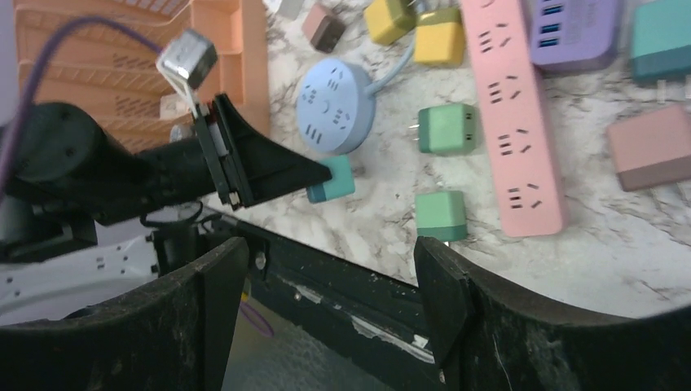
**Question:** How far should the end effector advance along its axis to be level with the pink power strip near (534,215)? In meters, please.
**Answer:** 0.074 m

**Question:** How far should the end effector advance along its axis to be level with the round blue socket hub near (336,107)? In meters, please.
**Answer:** 0.252 m

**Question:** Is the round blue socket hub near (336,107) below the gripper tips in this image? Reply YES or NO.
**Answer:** NO

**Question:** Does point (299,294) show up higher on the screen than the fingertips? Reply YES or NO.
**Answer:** NO

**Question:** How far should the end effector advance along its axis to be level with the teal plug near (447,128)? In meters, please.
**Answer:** 0.160 m

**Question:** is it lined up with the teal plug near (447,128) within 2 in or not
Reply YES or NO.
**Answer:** NO

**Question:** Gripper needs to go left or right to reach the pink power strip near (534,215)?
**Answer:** Right

